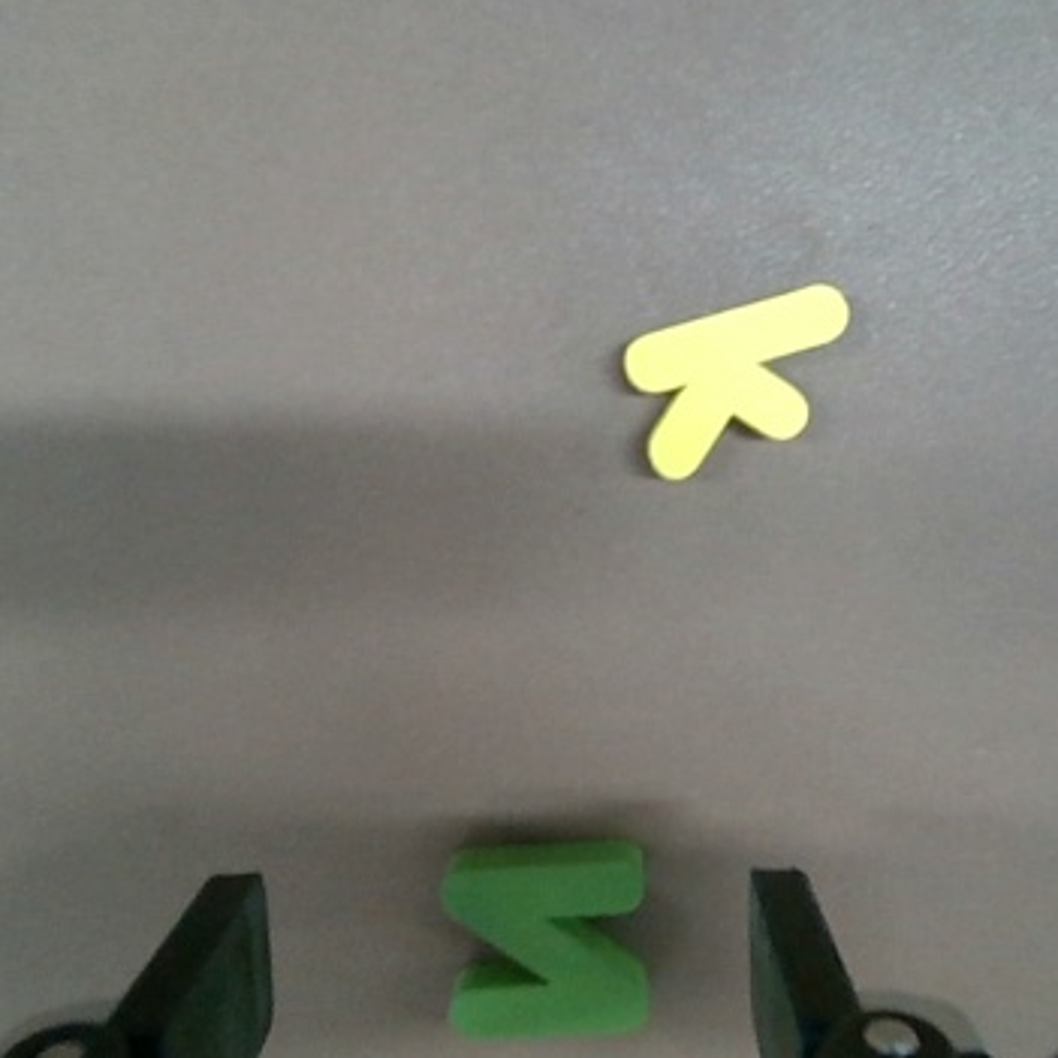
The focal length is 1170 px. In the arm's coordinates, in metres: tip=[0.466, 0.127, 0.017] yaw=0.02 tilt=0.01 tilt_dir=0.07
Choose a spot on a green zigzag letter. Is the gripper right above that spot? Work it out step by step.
Green zigzag letter: pixel (553, 932)
Spot straight below the gripper: (513, 866)
Gap right in the image ≈ 0.006 m
Gap up in the image ≈ -0.011 m
Image right, in the arm's axes = (cos(yaw), sin(yaw)) = (cos(0.02), sin(0.02)) = (1.000, 0.020)
Image up, in the arm's axes = (-sin(yaw), cos(yaw)) = (-0.020, 1.000)
Move = gap right · image right + gap up · image up = 0.006 · (1.000, 0.020) + (-0.011) · (-0.020, 1.000) = (0.006, -0.011) m
Target = tip + move = (0.466, 0.127) + (0.006, -0.011) = (0.472, 0.116) m
Length of the move = √(0.006² + (-0.011)²) = 0.013 m
Lined up (within 0.02 m)? 0.013 < 0.02, so yes
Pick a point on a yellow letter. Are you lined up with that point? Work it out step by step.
Yellow letter: pixel (739, 378)
Spot straight below the gripper: (513, 866)
Gap right in the image ≈ 0.035 m
Gap up in the image ≈ 0.075 m
Image right, in the arm's axes = (cos(yaw), sin(yaw)) = (cos(0.02), sin(0.02)) = (1.000, 0.020)
Image up, in the arm's axes = (-sin(yaw), cos(yaw)) = (-0.020, 1.000)
Move = gap right · image right + gap up · image up = 0.035 · (1.000, 0.020) + 0.075 · (-0.020, 1.000) = (0.034, 0.076) m
Target = tip + move = (0.466, 0.127) + (0.034, 0.076) = (0.500, 0.203) m
Length of the move = √(0.034² + 0.076²) = 0.083 m
Lined up (within 0.02 m)? 0.083 ≥ 0.02, so no
